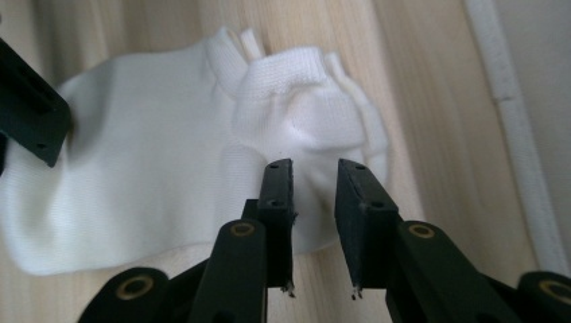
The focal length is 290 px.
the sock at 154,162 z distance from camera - 13 cm
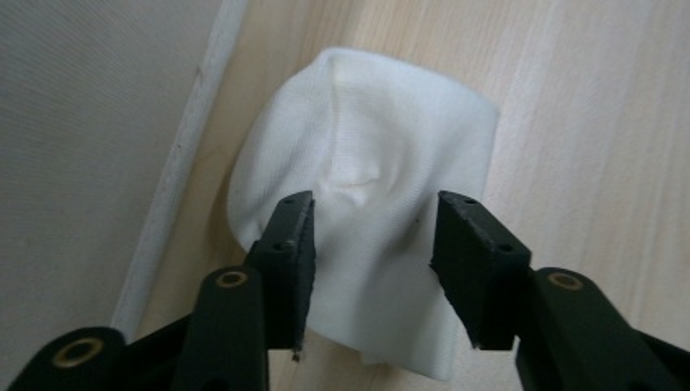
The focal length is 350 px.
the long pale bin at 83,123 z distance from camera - 7 cm
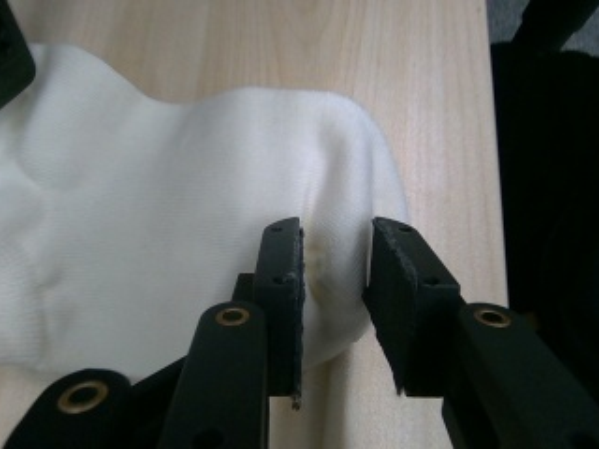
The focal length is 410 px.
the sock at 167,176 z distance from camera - 13 cm
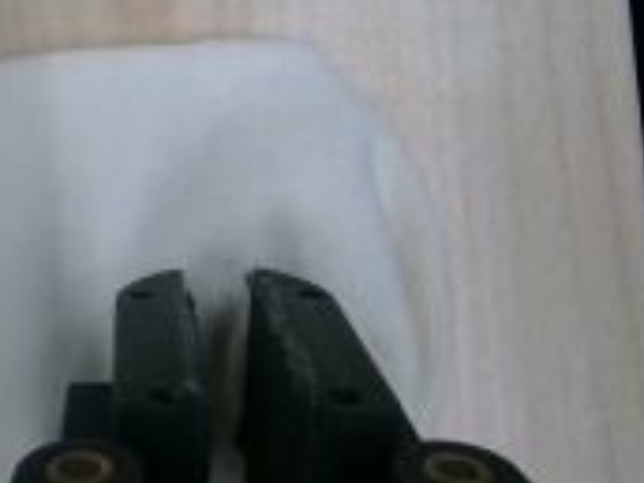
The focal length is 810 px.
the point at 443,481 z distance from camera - 7 cm
